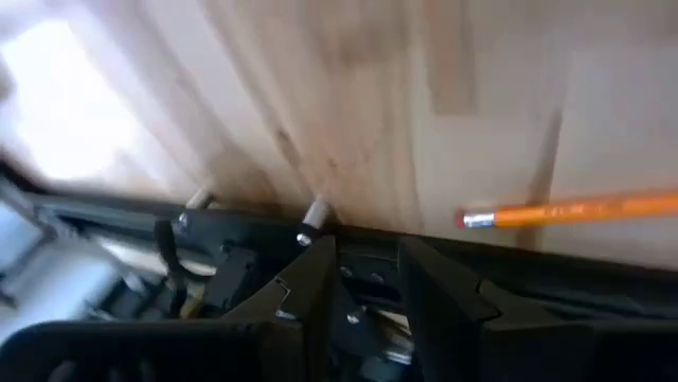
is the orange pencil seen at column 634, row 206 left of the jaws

No

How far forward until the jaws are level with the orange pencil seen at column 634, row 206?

2.7 cm.

